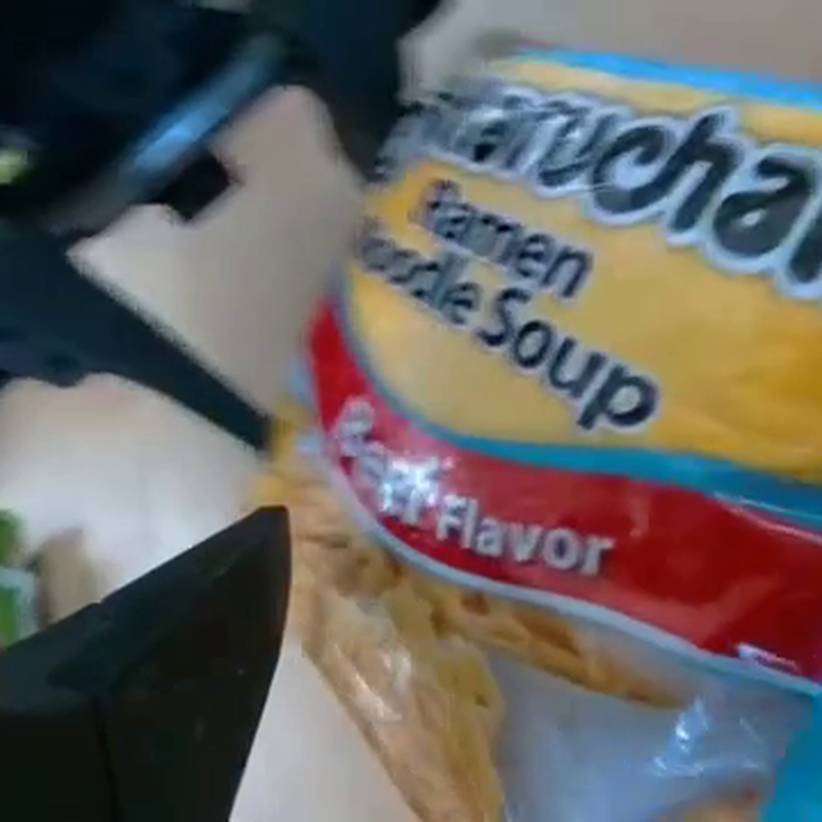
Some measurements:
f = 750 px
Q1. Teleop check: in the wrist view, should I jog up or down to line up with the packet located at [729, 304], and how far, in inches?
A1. 1.3 in up

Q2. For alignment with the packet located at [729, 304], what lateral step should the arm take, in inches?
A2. 1.1 in to the right

